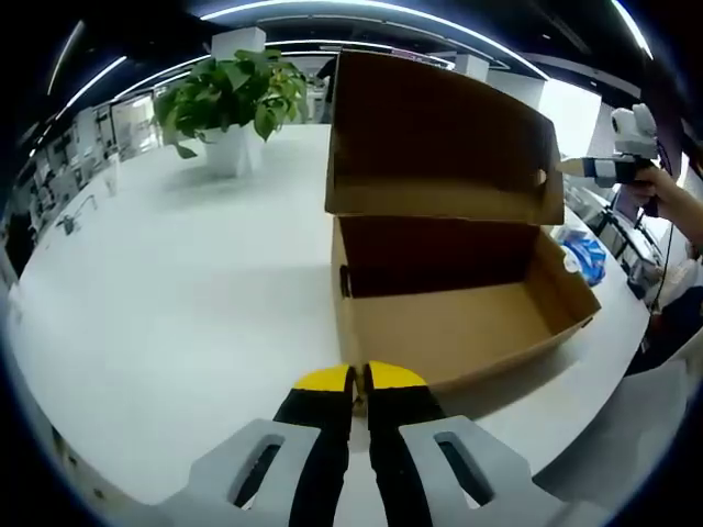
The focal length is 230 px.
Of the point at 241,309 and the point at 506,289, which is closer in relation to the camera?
the point at 241,309

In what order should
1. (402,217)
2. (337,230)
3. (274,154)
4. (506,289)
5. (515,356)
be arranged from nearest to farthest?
(515,356), (337,230), (402,217), (506,289), (274,154)

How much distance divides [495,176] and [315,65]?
22.046 feet

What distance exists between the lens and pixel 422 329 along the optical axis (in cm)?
21.6

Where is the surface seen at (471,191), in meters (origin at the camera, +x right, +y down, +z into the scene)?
(0.118, -0.074, 0.217)

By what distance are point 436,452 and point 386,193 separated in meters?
0.197

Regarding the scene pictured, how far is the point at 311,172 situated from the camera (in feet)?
1.580

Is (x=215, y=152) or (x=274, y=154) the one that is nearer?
(x=215, y=152)

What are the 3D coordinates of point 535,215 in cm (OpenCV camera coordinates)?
(23.8, -6.2, 24.5)

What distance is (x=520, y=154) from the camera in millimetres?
198

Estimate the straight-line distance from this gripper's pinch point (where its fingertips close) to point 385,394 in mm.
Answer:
47

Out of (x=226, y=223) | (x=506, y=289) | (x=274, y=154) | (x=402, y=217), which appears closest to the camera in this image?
(x=402, y=217)

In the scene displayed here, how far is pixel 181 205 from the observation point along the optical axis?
0.357 metres

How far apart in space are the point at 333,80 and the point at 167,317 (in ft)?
9.015

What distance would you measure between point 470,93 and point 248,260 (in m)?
0.316

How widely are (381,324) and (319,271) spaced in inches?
4.02

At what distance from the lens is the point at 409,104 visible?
0.163 m

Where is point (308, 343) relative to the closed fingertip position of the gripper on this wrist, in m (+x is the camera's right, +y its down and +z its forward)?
(-0.047, 0.027, 0.083)

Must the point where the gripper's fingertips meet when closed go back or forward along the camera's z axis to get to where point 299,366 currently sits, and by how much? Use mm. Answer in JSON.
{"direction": "forward", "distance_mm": 65}

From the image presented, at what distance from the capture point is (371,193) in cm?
20.3

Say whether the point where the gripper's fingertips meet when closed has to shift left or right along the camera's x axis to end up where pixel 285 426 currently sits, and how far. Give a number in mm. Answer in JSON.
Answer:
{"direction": "left", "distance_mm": 22}

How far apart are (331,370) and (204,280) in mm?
229

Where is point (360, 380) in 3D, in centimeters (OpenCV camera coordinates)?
(0.0, 6.0, 10.6)

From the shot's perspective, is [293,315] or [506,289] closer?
[293,315]

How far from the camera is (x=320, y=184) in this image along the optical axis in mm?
443

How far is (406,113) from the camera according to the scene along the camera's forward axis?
6.60 inches

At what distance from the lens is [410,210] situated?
21.8 centimetres
